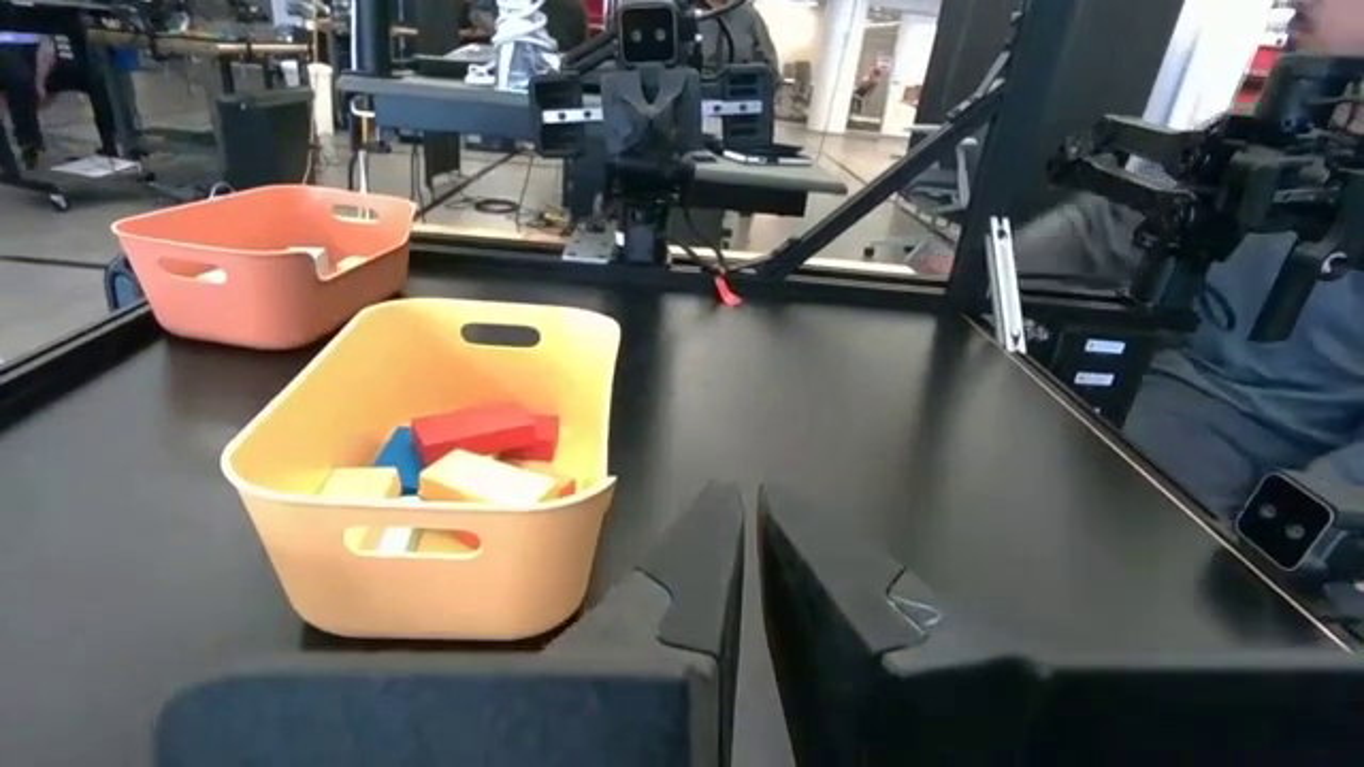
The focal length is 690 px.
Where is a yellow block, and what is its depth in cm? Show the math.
Position in the image: (465, 478)
Opposite edges: (420, 473), (554, 483)
Size in pixels = sqrt((554 - 420)^2 + (483 - 473)^2) = 134 px
True size: about 6.3 cm
Distance = focal length * true size / size in pixels = 690 * 6.3 / 134 = 32.4 cm
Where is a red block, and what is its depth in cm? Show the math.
Position in the image: (491, 429)
Opposite edges: (413, 440), (536, 424)
Size in pixels = sqrt((536 - 413)^2 + (440 - 424)^2) = 124 px
True size: about 6.3 cm
Distance = focal length * true size / size in pixels = 690 * 6.3 / 124 = 35.1 cm
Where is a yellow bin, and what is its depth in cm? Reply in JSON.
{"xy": [429, 354], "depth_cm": 39.9}
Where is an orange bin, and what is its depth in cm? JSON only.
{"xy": [263, 263], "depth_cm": 46.1}
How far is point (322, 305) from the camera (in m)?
0.508
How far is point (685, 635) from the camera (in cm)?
6.0
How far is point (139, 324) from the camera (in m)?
0.501
